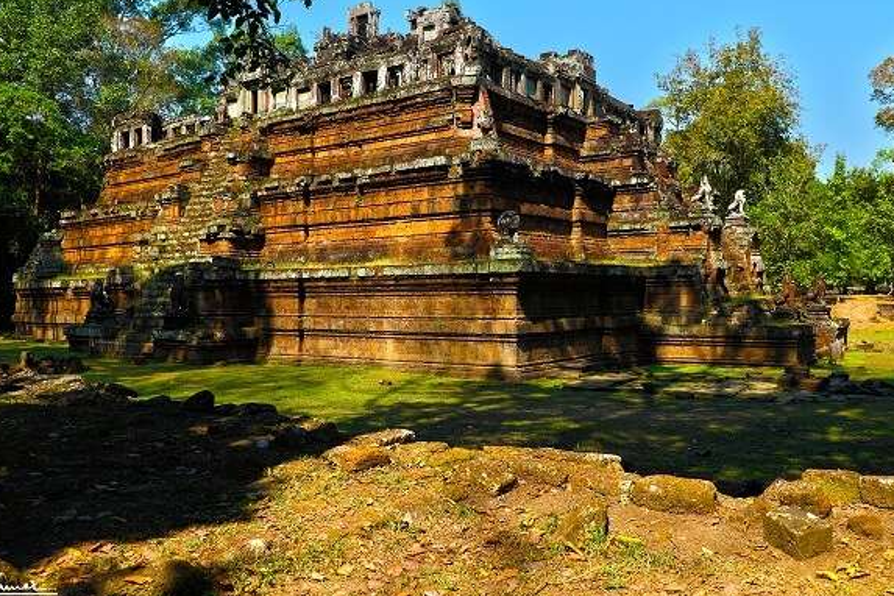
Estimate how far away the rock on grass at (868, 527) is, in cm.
482.8
